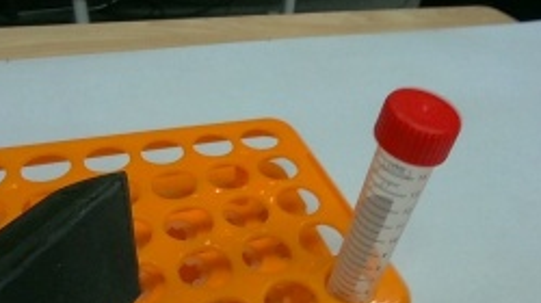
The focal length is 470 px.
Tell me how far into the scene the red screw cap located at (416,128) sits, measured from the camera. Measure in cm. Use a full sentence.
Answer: The distance from the camera to the red screw cap located at (416,128) is 11.5 cm.
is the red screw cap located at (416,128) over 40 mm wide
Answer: Nope
